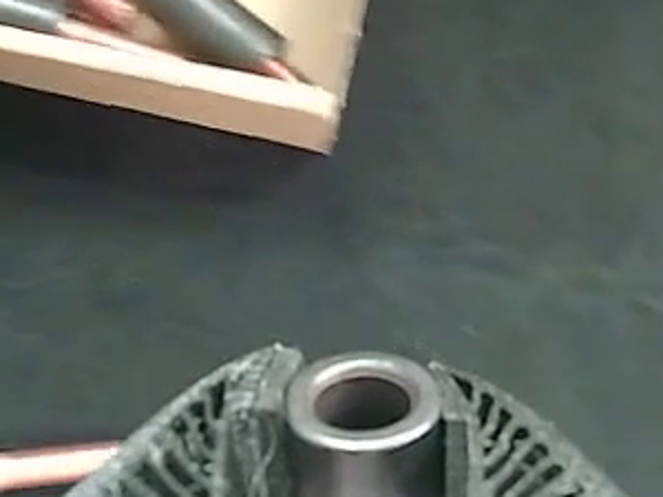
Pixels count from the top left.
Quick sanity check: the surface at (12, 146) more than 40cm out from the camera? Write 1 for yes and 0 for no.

0

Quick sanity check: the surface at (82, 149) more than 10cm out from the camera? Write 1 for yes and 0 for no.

1

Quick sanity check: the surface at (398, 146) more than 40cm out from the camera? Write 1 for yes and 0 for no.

0

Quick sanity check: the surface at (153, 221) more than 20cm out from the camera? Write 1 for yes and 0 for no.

1

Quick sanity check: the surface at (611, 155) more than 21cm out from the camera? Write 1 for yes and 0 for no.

1

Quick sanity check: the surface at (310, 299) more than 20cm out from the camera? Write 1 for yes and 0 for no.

1

